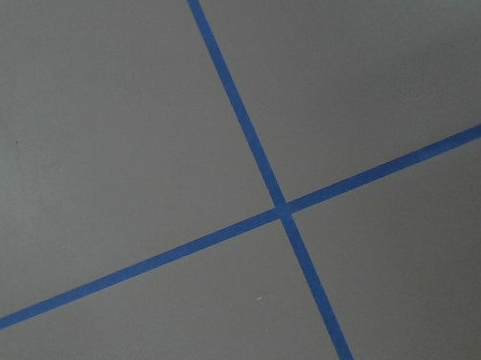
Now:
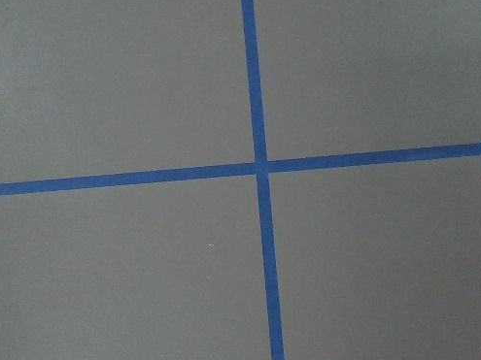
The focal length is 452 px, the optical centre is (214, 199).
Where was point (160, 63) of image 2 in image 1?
[162, 145]
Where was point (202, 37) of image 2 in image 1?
[192, 110]
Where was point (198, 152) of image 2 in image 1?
[220, 215]
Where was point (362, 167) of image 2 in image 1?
[379, 180]
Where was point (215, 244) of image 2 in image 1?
[262, 296]
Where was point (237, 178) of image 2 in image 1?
[263, 227]
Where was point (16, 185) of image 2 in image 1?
[65, 296]
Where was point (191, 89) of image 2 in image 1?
[196, 160]
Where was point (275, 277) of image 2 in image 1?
[330, 312]
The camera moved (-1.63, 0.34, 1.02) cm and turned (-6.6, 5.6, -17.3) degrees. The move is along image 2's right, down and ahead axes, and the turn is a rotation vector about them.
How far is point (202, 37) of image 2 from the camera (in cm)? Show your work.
Match in image 1: (192, 110)
Lens distortion: small
Corrected for the turn = (192, 110) rotated by (6.6, -5.6, 17.3) degrees = (183, 45)
Parallax in x = 183 - 202 = -19 px
Pixels from centre = 183 - 214 = -31 px
Depth = (focal length * move right - pixels from centre * move ahead) / parallax = (452 * (-1.63) - (-31) * 1.02) / (-19) = (-736.76 - (-31.62)) / (-19) = -705.14 / (-19) = 37.1 cm
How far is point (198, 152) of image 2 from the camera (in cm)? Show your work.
Match in image 1: (220, 215)
Lens distortion: small
Corrected for the turn = (220, 215) rotated by (6.6, -5.6, 17.3) degrees = (179, 158)
Parallax in x = 179 - 198 = -19 px
Pixels from centre = 179 - 214 = -35 px
Depth = (focal length * move right - pixels from centre * move ahead) / parallax = (452 * (-1.63) - (-35) * 1.02) / (-19) = (-736.76 - (-35.7)) / (-19) = -701.06 / (-19) = 36.9 cm
